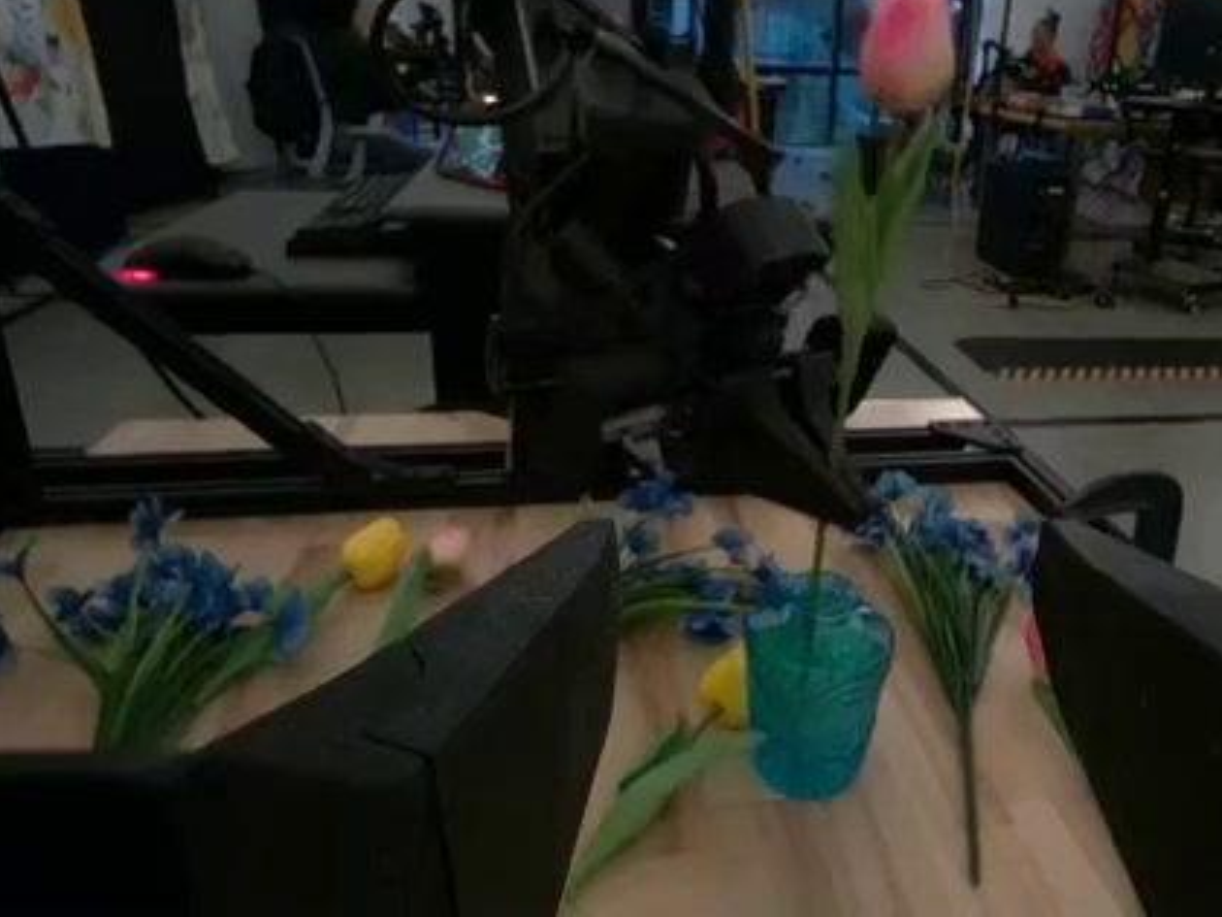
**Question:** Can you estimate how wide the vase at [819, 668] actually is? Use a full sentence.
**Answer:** The real-world width of the vase at [819, 668] is close to 5.9 centimeters.

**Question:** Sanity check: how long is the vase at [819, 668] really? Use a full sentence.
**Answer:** Based on the photo, the length of the vase at [819, 668] is estimated at 9.8 centimeters.

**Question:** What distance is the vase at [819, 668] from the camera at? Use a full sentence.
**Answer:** In this image, the depth of the vase at [819, 668] is roughly 41.0 centimeters.

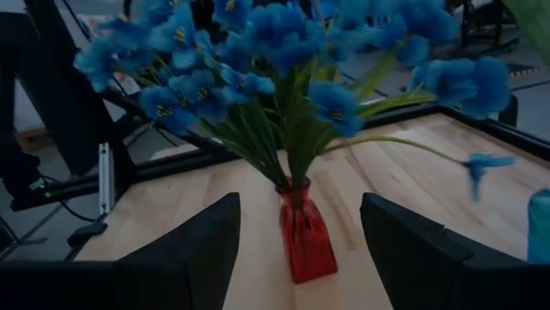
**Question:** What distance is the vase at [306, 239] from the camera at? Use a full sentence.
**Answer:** In this image, the depth of the vase at [306, 239] is roughly 28.8 centimeters.

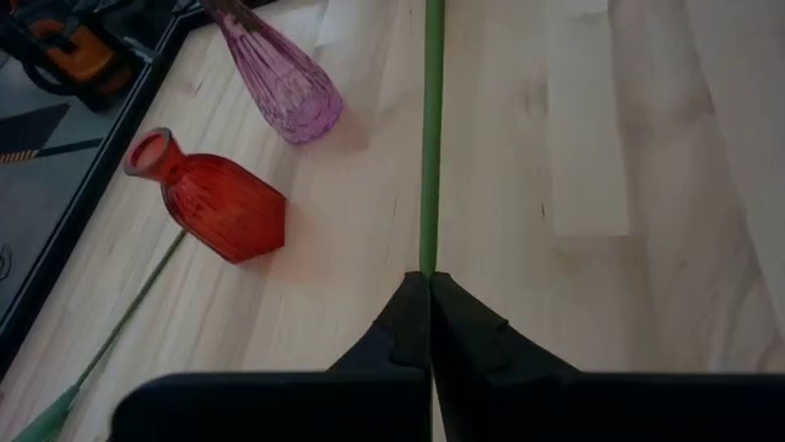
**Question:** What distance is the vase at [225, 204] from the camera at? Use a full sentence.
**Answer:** In this image, the depth of the vase at [225, 204] is roughly 27.9 centimeters.

